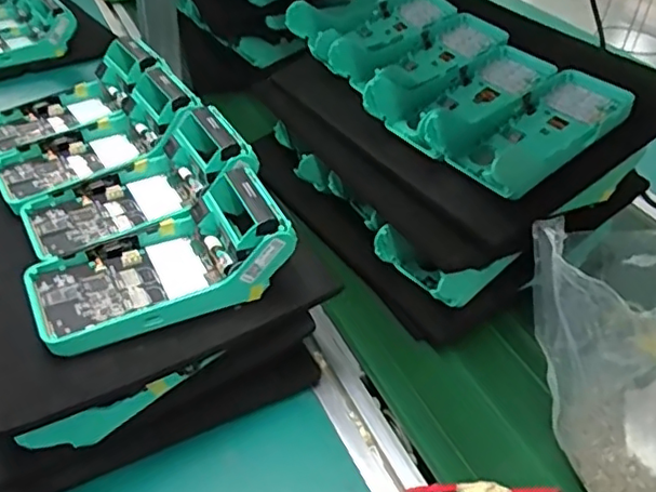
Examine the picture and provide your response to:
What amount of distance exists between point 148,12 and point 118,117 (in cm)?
27.7

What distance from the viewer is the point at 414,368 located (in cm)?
54.7

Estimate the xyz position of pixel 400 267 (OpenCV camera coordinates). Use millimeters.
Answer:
(65, 20, 566)

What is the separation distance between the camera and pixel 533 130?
548 millimetres

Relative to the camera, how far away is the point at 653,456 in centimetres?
45.8

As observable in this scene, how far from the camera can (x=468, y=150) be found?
0.537 m

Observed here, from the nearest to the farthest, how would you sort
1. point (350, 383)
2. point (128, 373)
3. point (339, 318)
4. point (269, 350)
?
point (128, 373) < point (269, 350) < point (350, 383) < point (339, 318)

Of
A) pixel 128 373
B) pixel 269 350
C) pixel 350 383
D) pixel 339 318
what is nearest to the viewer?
pixel 128 373

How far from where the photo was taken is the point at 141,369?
40.4 cm

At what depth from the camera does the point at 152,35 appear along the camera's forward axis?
801 mm

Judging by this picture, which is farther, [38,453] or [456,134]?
[456,134]

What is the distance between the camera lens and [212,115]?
0.494 m

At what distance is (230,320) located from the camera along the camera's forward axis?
0.438 metres

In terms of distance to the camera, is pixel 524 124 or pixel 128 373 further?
pixel 524 124

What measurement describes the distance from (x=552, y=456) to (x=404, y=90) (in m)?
0.333

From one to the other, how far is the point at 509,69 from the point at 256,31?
42.1cm

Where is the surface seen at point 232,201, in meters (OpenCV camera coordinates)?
(-0.071, -0.033, 0.469)

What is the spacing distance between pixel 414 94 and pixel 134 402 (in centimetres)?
36.0

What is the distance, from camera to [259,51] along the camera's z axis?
2.866 ft

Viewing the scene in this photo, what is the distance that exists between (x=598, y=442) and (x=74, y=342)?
1.276ft

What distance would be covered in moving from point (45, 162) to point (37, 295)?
0.539 ft

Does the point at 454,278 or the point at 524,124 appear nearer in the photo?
the point at 454,278

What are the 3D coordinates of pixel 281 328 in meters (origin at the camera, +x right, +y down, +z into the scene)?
(-0.034, 0.059, 0.454)
